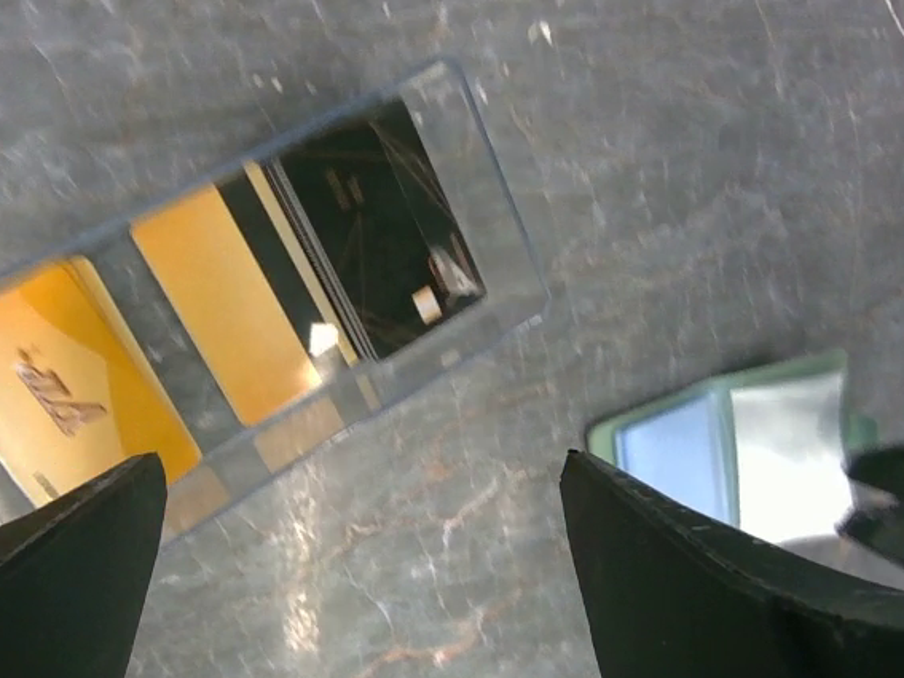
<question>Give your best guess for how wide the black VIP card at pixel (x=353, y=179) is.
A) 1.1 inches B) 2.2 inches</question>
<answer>B)</answer>
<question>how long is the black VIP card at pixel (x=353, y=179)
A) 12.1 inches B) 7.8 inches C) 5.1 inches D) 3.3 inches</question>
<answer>D)</answer>
